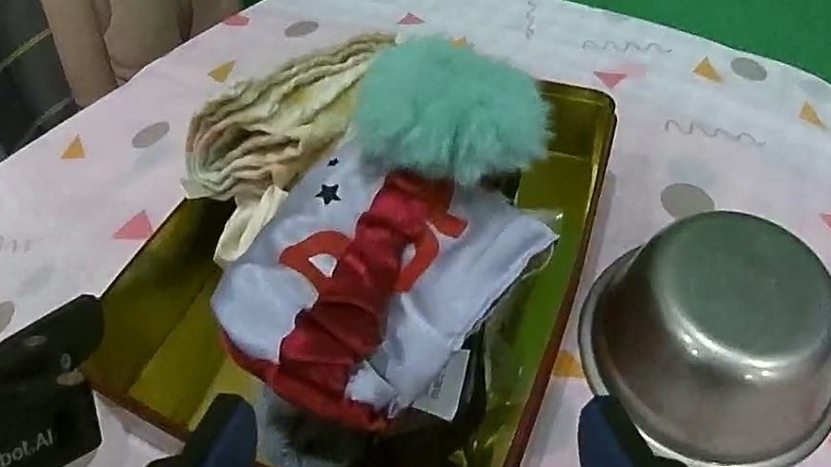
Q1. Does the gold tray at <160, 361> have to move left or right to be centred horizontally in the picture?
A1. right

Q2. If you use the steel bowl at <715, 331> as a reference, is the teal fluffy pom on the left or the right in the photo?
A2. left

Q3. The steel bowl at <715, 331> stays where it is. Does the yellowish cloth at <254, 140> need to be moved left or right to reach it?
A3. right

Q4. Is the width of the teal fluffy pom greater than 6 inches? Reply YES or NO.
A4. NO

